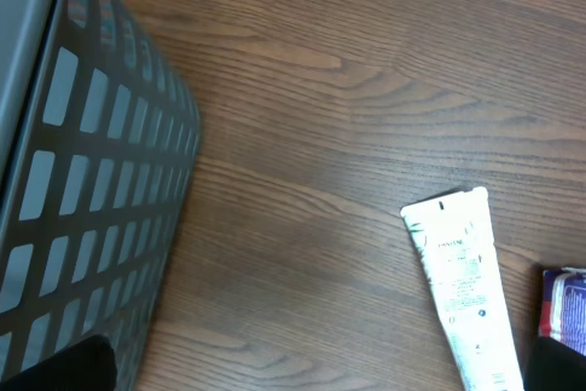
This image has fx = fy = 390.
How far past the fingertips, in the pointing direction, is the grey plastic grid-walled basket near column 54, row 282? In centimetres, please.
7.1

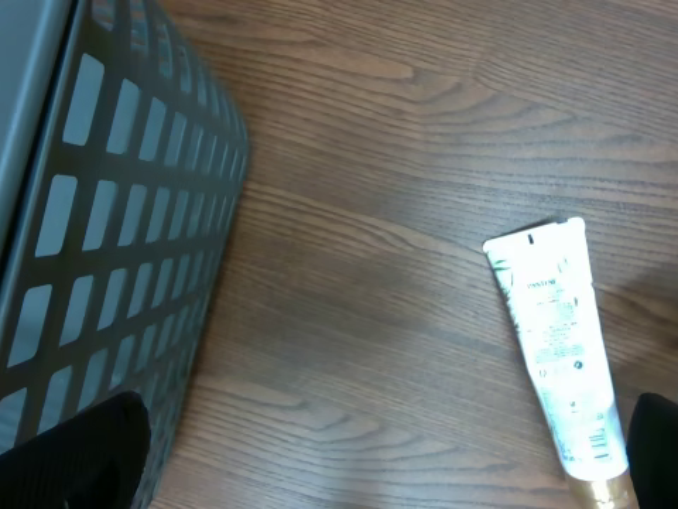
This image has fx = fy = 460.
How far past the fingertips, in the pointing direction, is the grey plastic grid-walled basket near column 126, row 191? In centimetres, please.
10.0

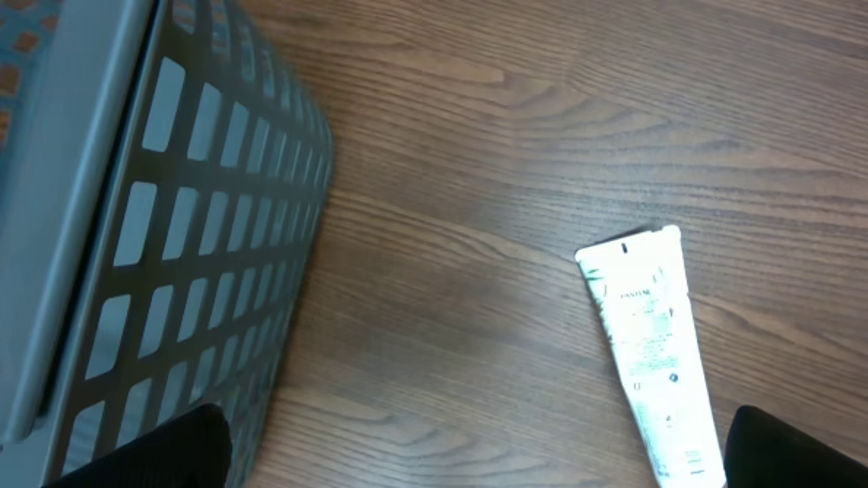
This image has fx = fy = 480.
How far past the fingertips, in the pointing direction, is the grey plastic grid-walled basket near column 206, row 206? In centimetres, please.
10.0

